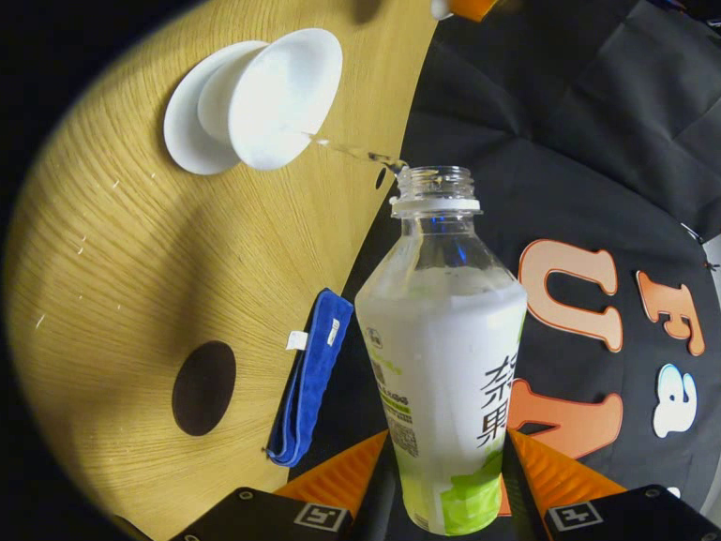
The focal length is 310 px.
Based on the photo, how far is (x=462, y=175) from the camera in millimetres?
87

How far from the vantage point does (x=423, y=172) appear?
0.290 feet

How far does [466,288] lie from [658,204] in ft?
3.750

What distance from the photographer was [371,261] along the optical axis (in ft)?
2.253

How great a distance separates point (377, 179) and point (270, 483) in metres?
0.776

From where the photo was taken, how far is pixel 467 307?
6.9 cm

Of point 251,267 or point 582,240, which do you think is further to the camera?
point 582,240

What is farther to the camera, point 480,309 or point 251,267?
point 251,267

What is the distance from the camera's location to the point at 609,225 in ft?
1.962

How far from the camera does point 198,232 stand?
225 mm

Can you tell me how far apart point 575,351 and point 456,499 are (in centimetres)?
53.4

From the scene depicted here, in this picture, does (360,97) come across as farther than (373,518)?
Yes

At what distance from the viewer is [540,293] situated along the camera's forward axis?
1.725ft

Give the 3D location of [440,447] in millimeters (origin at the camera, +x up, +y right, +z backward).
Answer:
(-66, 22, -80)

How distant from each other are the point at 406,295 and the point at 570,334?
57.5 centimetres

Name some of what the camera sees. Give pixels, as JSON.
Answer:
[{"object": "clear water bottle", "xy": [443, 349]}, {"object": "teacup", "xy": [284, 96]}, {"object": "coaster", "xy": [202, 389]}]

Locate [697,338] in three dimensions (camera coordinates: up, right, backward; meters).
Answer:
(-0.203, 0.958, -0.425)

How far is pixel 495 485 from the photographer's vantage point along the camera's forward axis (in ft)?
0.290
